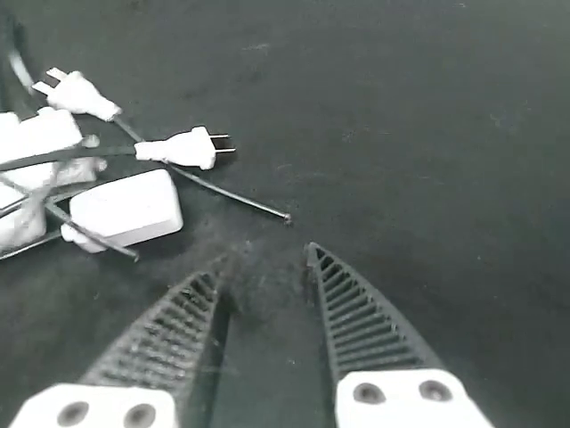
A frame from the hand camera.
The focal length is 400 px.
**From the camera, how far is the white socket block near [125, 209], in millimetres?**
199 millimetres

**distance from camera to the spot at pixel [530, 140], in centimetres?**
24 centimetres

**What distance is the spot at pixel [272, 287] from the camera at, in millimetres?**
201 millimetres

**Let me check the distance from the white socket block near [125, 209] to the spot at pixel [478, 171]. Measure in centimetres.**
19 centimetres

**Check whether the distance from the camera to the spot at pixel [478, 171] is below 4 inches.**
no

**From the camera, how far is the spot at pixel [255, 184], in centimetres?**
23 centimetres

